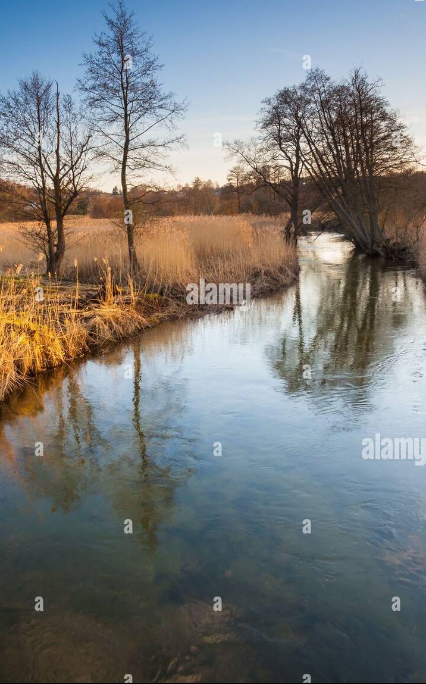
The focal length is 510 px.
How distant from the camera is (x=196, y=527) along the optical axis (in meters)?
3.82

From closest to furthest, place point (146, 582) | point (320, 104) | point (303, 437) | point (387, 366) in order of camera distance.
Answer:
point (146, 582) < point (303, 437) < point (387, 366) < point (320, 104)

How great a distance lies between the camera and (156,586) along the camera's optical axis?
3.26 m

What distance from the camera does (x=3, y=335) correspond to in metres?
6.93

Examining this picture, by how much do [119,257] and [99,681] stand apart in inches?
417

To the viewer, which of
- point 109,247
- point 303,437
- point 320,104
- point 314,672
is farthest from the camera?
point 320,104

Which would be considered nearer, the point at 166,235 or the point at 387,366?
the point at 387,366

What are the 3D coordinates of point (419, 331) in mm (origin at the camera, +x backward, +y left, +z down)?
(-9326, -3835, -193)

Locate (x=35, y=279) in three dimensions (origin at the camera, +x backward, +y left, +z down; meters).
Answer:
(-11.13, 3.91, -1.38)

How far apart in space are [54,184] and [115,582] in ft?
33.1

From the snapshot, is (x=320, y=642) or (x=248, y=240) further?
(x=248, y=240)

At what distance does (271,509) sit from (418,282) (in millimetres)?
12956

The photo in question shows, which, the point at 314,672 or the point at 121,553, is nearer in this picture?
the point at 314,672

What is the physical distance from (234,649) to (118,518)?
1499 millimetres

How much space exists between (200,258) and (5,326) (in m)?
8.17

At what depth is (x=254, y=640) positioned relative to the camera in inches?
111

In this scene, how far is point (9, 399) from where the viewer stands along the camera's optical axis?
6.42 m

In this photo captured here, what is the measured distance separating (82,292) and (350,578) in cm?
824

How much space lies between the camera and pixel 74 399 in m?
6.47

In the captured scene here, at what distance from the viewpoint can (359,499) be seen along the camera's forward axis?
4.09 metres

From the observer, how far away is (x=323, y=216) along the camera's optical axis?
88.8ft

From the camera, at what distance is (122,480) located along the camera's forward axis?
4520 millimetres

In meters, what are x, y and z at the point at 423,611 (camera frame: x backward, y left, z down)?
(-2.99, -1.23, 1.57)
